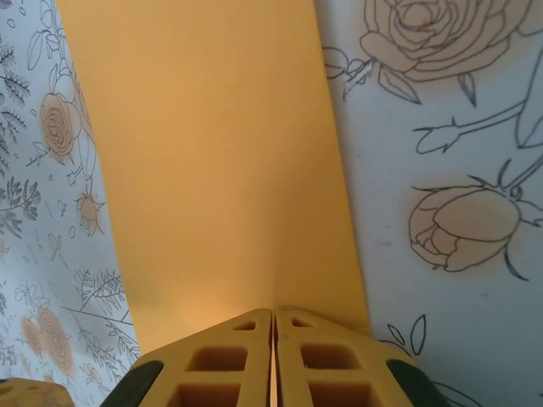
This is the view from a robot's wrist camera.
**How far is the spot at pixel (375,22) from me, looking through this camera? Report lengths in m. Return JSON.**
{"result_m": 0.062}

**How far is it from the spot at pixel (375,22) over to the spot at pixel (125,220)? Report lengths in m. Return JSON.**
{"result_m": 0.107}

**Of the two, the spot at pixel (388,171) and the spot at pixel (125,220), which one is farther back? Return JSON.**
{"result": "spot at pixel (125,220)"}

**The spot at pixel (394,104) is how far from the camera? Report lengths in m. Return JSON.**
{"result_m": 0.064}

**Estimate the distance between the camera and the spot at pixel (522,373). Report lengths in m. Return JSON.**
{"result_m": 0.062}

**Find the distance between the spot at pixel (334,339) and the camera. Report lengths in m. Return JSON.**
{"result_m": 0.073}

